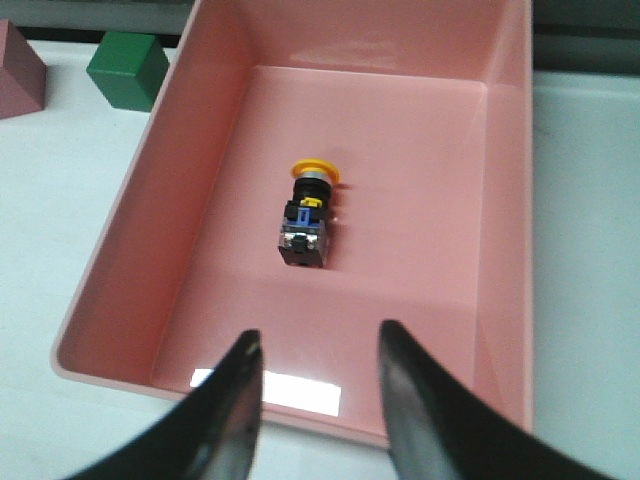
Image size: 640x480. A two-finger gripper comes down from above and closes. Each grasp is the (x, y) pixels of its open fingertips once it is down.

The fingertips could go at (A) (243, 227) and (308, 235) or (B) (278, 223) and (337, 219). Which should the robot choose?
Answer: B

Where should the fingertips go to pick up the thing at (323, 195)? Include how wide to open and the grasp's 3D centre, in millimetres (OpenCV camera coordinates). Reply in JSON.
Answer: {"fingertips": [[276, 215], [341, 220]], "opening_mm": 51, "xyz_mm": [-6, -8, 375]}

